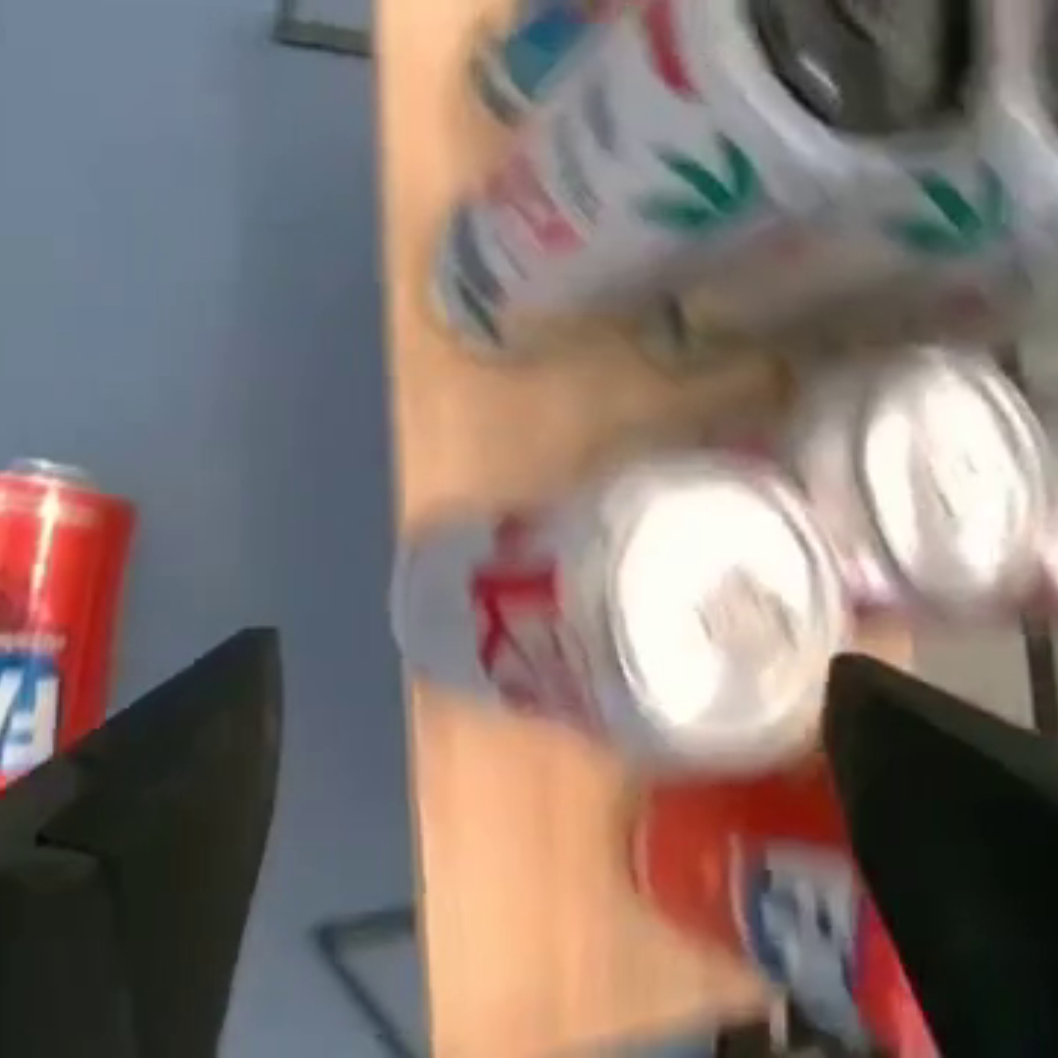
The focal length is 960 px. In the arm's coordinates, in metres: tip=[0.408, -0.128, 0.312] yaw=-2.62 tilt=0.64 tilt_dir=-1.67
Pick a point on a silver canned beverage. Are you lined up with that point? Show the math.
Silver canned beverage: at (630, 606)
Where the gripper would land, going straight down: (209, 682)
Error right in the image ~ 0.037 m
Error up in the image ~ 0.014 m
Image right, in the arm's axes = (cos(yaw), sin(yaw)) = (cos(-2.62), sin(-2.62)) = (-0.867, -0.498)
Image up, in the arm's axes = (-sin(yaw), cos(yaw)) = (0.498, -0.867)
Move = error right * image right + error up * image up = 0.037 * (-0.867, -0.498) + 0.014 * (0.498, -0.867) = (-0.025, -0.031) m
New position = tip + move = (0.408, -0.128) + (-0.025, -0.031) = (0.383, -0.159) m
Length of the move = sqrt((-0.025)**2 + (-0.031)**2) = 0.040 m
Lined up (within 0.02 m)? 0.040 >= 0.02, so no
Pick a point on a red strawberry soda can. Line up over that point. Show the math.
Red strawberry soda can: at (10, 674)
Where the gripper would land, going straight down: (209, 682)
Error right in the image ~ -0.070 m
Error up in the image ~ 0.002 m
Image right, in the arm's axes = (cos(yaw), sin(yaw)) = (cos(-2.62), sin(-2.62)) = (-0.867, -0.498)
Image up, in the arm's axes = (-sin(yaw), cos(yaw)) = (0.498, -0.867)
Move = error right * image right + error up * image up = -0.070 * (-0.867, -0.498) + 0.002 * (0.498, -0.867) = (0.062, 0.033) m
New position = tip + move = (0.408, -0.128) + (0.062, 0.033) = (0.470, -0.095) m
Length of the move = sqrt(0.062**2 + 0.033**2) = 0.070 m
Lined up before the move (within 0.02 m)? 0.070 >= 0.02, so no
